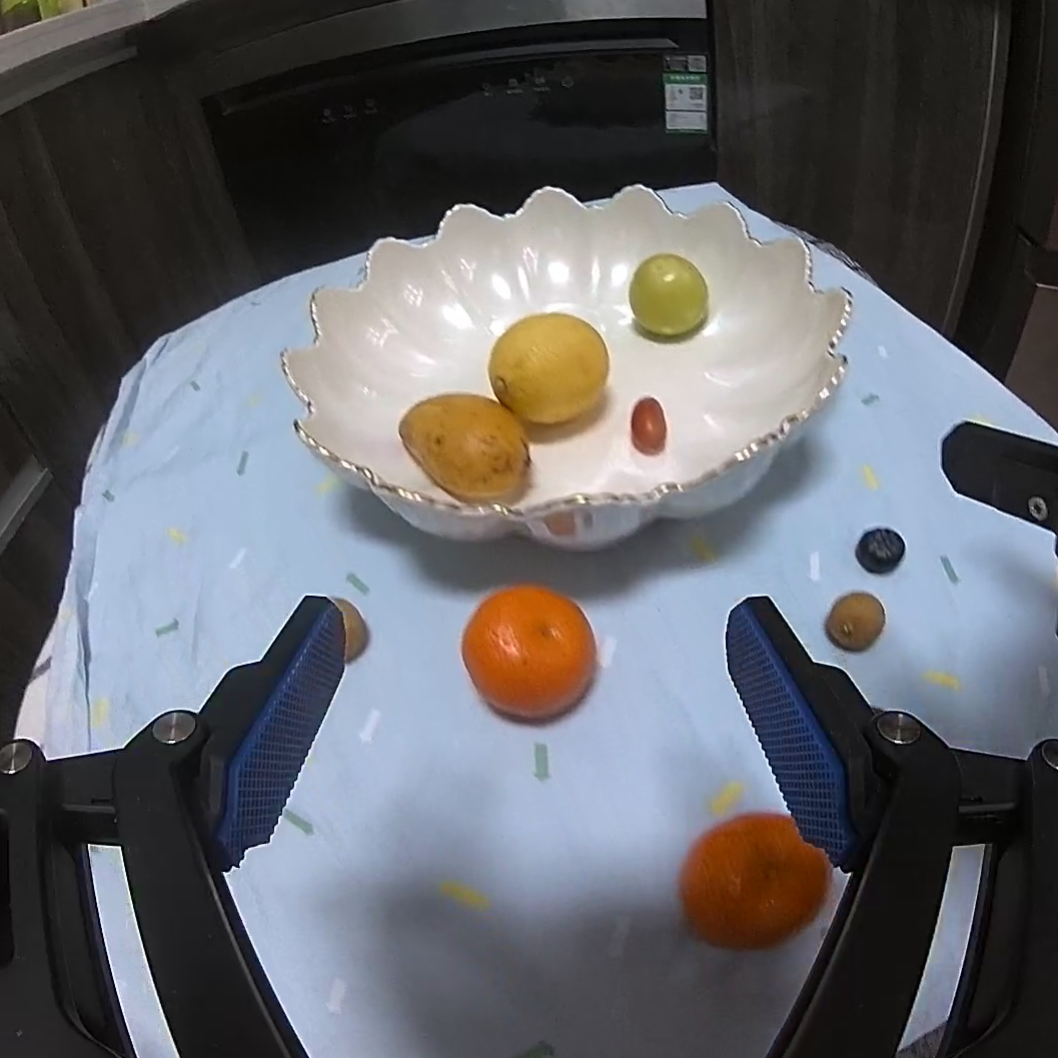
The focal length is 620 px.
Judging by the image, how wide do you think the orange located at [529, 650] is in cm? Roughly 4.4 cm.
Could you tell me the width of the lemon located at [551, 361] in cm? Roughly 5.7 cm.
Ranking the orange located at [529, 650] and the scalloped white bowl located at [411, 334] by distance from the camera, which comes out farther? The scalloped white bowl.
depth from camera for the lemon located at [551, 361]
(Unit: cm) Roughly 28.2 cm.
